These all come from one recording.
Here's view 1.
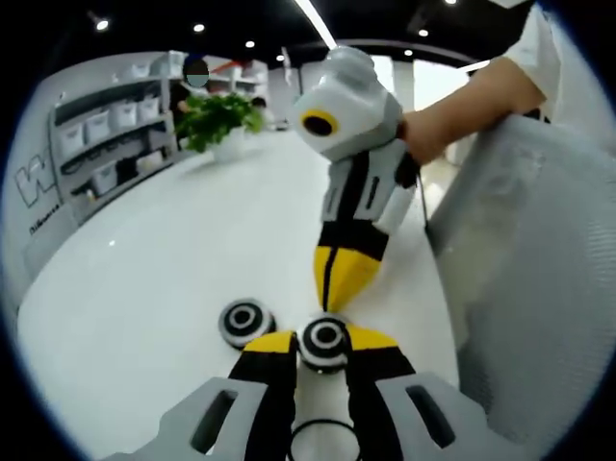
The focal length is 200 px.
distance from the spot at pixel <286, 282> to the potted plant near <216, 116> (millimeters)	675
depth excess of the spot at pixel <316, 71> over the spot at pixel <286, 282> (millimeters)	3642
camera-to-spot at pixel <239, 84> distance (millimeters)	2836
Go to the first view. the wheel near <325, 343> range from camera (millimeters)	118
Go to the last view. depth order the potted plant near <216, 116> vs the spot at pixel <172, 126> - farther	spot at pixel <172, 126>
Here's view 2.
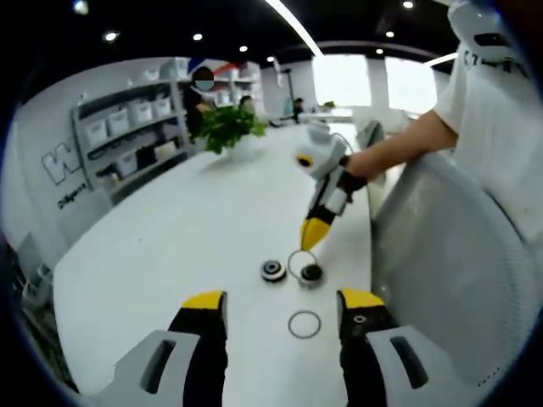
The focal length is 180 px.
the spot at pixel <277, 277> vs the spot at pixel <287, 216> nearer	spot at pixel <277, 277>
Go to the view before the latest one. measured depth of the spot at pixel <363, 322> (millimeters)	149
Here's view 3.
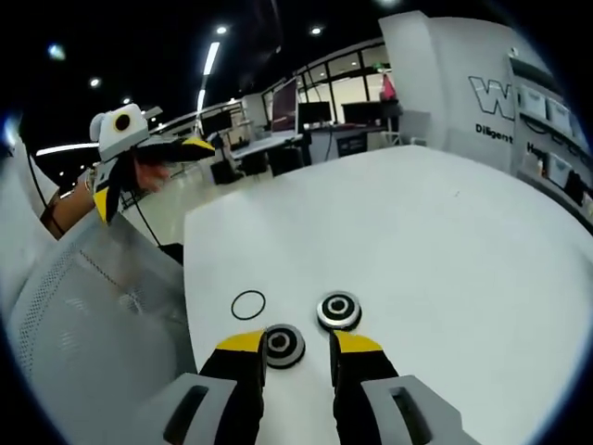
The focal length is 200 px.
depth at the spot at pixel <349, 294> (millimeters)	184
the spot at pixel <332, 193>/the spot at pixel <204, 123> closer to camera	spot at pixel <332, 193>
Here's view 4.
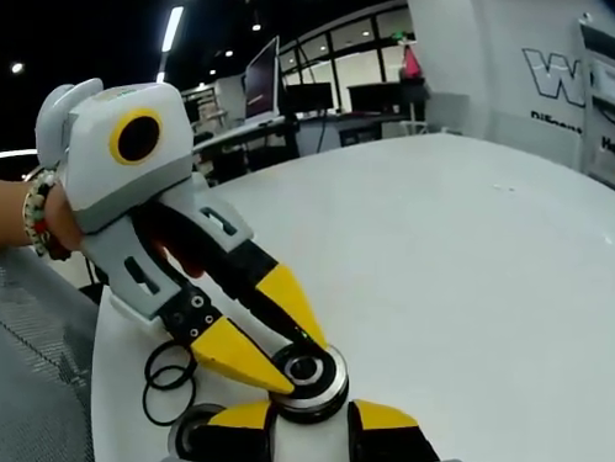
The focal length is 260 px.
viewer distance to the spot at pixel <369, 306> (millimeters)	173
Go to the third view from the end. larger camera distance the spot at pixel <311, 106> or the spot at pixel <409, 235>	spot at pixel <311, 106>
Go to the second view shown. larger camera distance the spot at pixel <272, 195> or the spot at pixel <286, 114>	spot at pixel <286, 114>
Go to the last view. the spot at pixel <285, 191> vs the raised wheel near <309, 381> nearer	raised wheel near <309, 381>
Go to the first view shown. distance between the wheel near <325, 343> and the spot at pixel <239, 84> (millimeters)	4199
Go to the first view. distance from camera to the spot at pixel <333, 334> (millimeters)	124
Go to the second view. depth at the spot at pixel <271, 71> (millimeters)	4083
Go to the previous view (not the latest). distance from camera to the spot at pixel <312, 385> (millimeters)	131
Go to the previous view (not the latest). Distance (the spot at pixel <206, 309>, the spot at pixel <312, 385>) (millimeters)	159
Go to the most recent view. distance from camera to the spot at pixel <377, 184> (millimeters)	396
